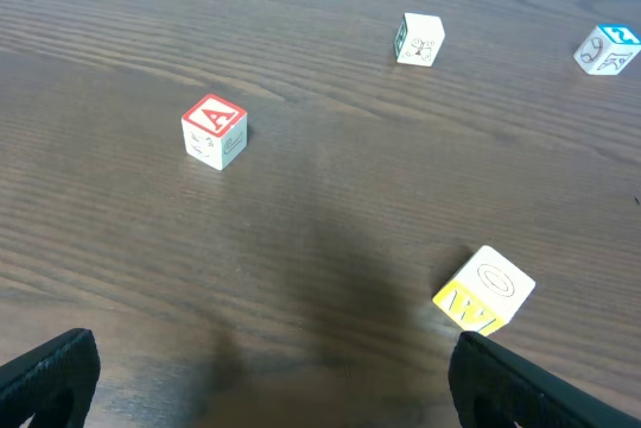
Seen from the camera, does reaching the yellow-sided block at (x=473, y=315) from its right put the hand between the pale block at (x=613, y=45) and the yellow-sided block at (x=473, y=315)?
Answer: yes
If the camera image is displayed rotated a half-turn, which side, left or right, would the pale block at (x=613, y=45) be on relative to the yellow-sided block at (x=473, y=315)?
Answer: left
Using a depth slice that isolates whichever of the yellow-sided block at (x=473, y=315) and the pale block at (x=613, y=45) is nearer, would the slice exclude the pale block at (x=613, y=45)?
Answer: yes
